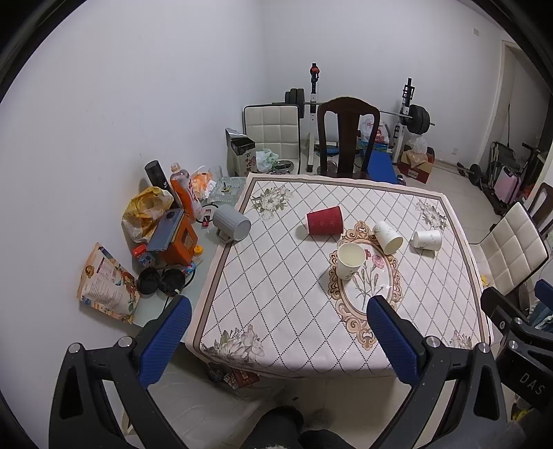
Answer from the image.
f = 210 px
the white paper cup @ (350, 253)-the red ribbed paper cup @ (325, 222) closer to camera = the white paper cup
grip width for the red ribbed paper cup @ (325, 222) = 7.3 cm
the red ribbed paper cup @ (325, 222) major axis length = 10.9 cm
